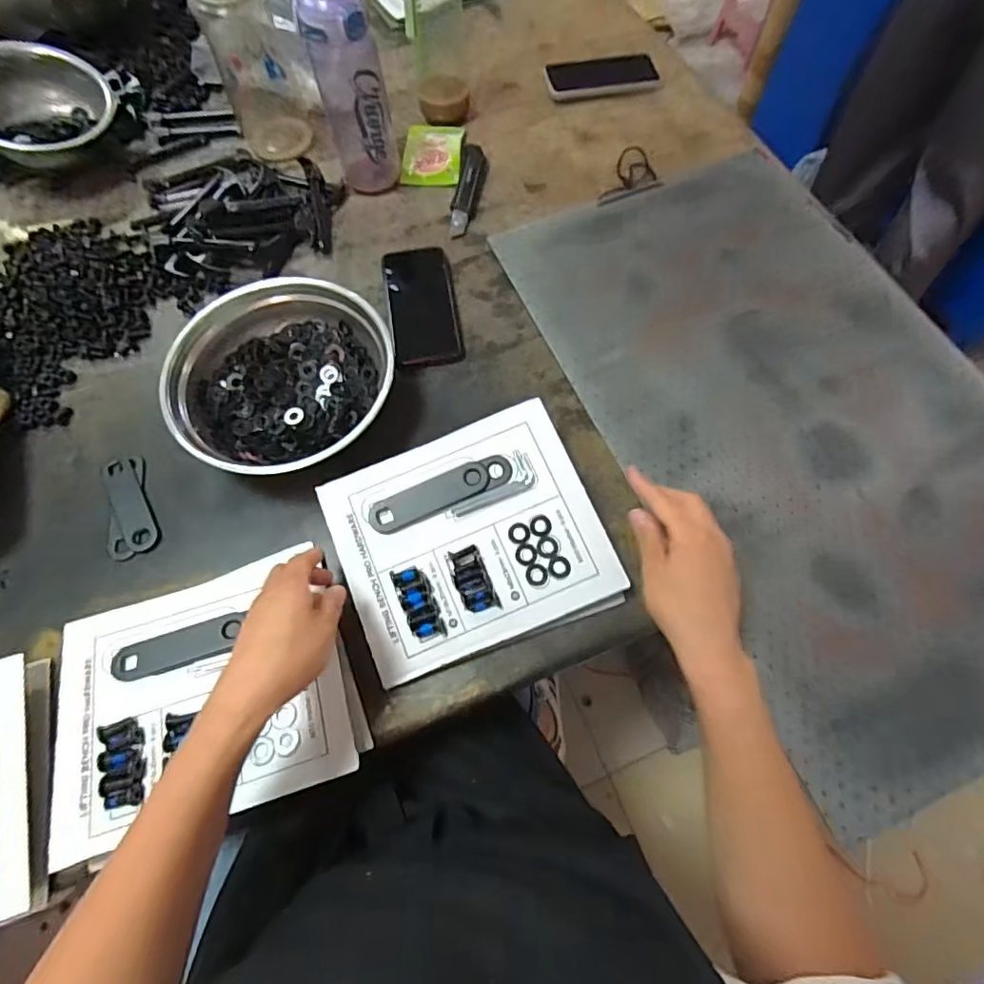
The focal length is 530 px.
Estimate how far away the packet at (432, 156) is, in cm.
72.3
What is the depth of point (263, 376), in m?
0.508
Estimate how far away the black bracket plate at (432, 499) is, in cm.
48.3
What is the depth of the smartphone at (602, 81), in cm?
77.6
